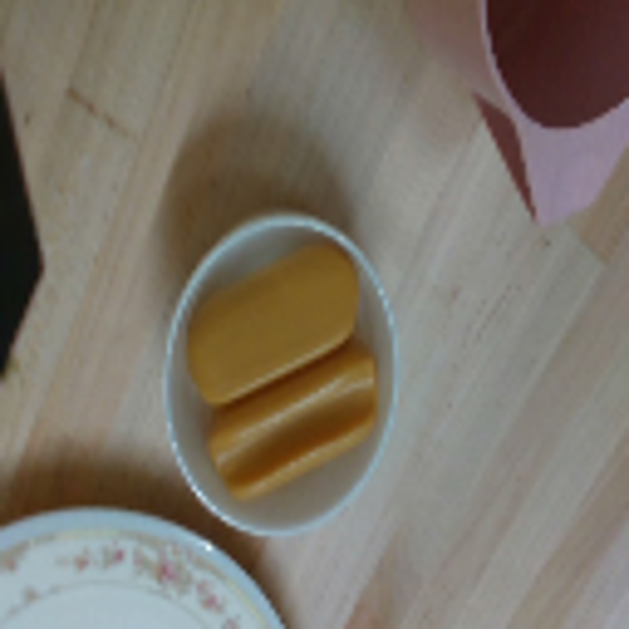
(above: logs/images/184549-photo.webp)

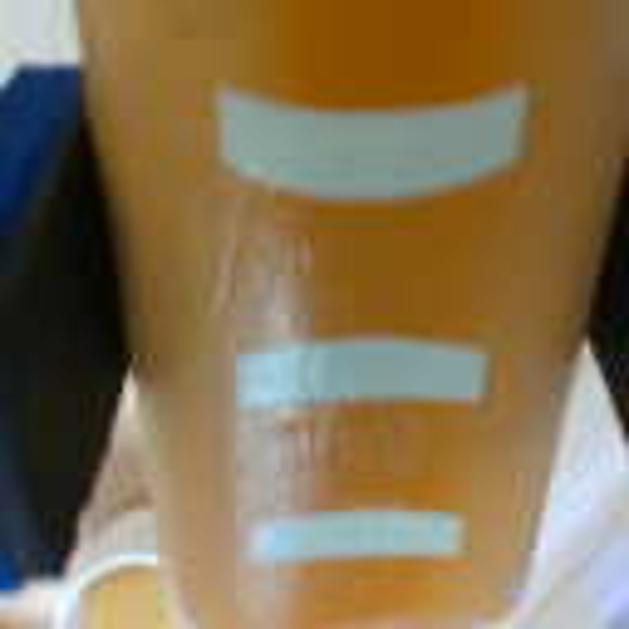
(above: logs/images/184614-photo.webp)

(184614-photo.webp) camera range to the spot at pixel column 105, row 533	36.6cm
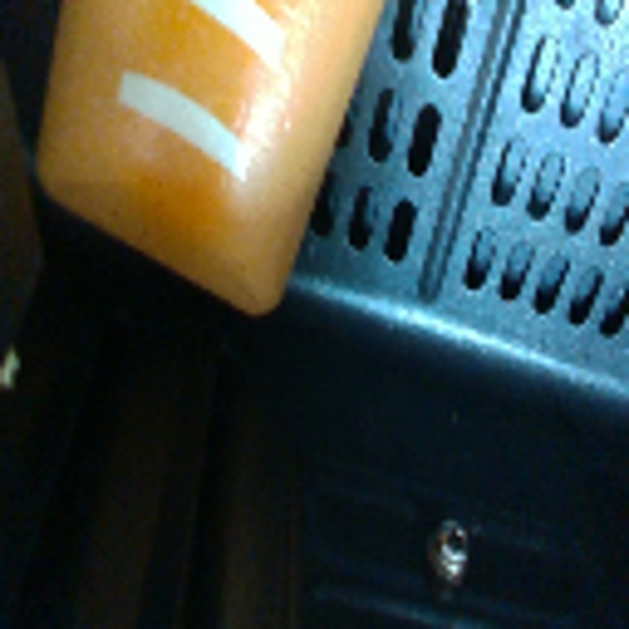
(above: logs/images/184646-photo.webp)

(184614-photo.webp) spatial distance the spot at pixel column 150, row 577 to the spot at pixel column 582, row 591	29.5cm
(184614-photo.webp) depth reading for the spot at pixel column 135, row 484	38.0cm
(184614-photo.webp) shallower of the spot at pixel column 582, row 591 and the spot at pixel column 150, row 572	The spot at pixel column 150, row 572
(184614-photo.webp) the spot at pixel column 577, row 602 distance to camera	43.3cm
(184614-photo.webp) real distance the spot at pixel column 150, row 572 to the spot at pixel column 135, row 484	4.1cm
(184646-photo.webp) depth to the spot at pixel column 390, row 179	16.9cm
